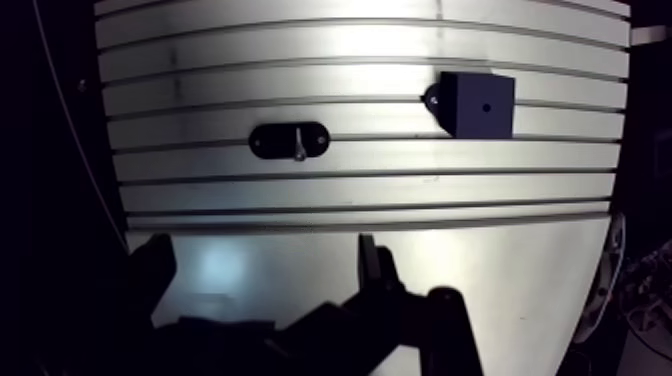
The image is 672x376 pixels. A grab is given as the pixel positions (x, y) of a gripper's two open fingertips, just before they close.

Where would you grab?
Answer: [[259, 160], [313, 145]]

